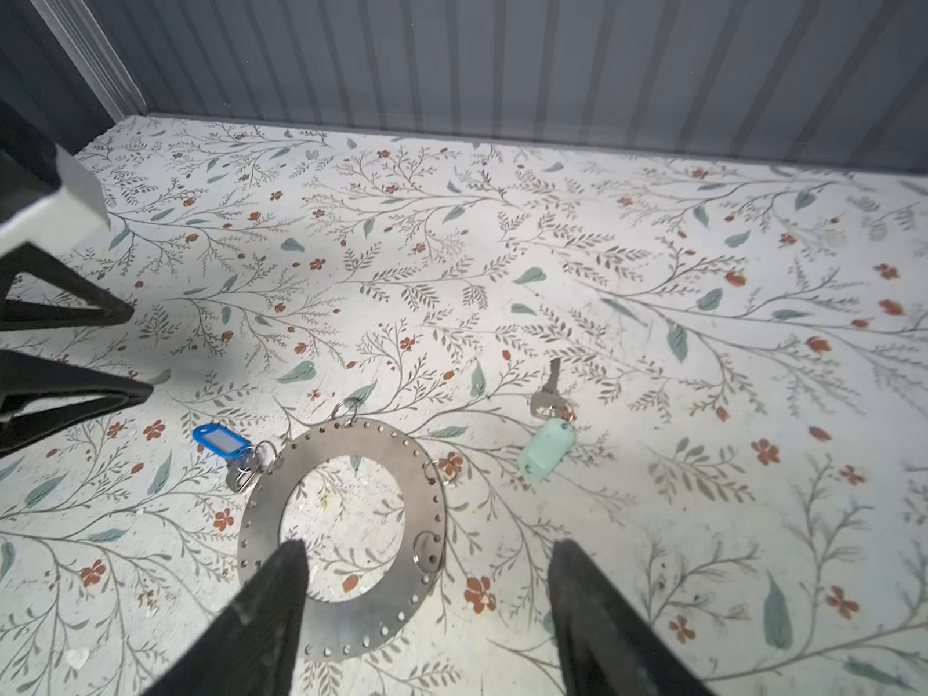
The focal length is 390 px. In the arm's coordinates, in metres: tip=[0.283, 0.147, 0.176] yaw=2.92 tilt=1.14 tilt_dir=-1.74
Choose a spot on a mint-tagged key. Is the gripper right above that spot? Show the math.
Mint-tagged key: at (547, 448)
Spot straight below the gripper: (455, 622)
Gap right in the image ≈ 0.068 m
Gap up in the image ≈ 0.093 m
Image right, in the arm's axes = (cos(yaw), sin(yaw)) = (cos(2.92), sin(2.92)) = (-0.976, 0.220)
Image up, in the arm's axes = (-sin(yaw), cos(yaw)) = (-0.220, -0.976)
Move = gap right × image right + gap up × image up = 0.068 × (-0.976, 0.220) + 0.093 × (-0.220, -0.976) = (-0.087, -0.076) m
Target = tip + move = (0.283, 0.147) + (-0.087, -0.076) = (0.196, 0.071) m
Distance to move = √((-0.087)² + (-0.076)²) = 0.116 m
Lined up (within 0.02 m)? 0.116 ≥ 0.02, so no
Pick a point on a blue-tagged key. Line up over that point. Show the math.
Blue-tagged key: at (221, 439)
Spot straight below the gripper: (455, 622)
Gap right in the image ≈ -0.175 m
Gap up in the image ≈ 0.110 m
Image right, in the arm's axes = (cos(yaw), sin(yaw)) = (cos(2.92), sin(2.92)) = (-0.976, 0.220)
Image up, in the arm's axes = (-sin(yaw), cos(yaw)) = (-0.220, -0.976)
Move = gap right × image right + gap up × image up = -0.175 × (-0.976, 0.220) + 0.110 × (-0.220, -0.976) = (0.147, -0.146) m
Target = tip + move = (0.283, 0.147) + (0.147, -0.146) = (0.430, 0.001) m
Distance to move = √(0.147² + (-0.146)²) = 0.207 m
Lined up before the move (within 0.02 m)? 0.207 ≥ 0.02, so no
